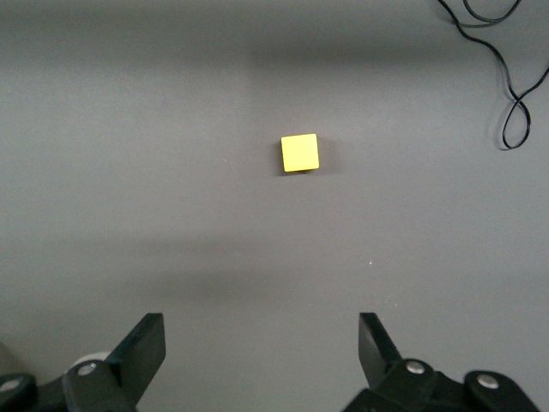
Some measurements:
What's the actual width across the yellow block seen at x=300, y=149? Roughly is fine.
Probably around 5 cm.
